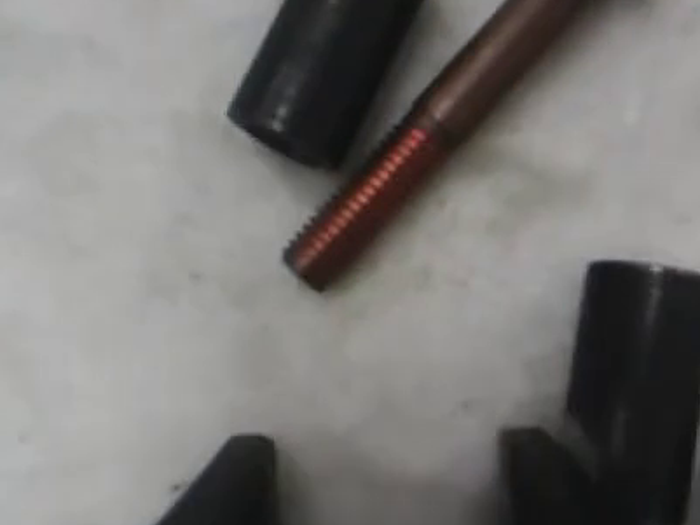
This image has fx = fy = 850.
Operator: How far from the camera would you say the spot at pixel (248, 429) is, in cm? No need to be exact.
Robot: The depth is 13 cm.
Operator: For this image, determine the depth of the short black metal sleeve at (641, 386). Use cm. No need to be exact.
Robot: It's roughly 11 cm from the lens.
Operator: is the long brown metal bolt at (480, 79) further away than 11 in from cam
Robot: No
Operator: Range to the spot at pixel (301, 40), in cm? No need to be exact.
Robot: About 12 cm.
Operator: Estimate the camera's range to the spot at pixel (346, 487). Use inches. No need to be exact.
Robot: Around 5 in.
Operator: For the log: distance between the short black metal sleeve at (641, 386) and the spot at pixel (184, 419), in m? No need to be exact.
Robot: They're about 0.07 m apart.
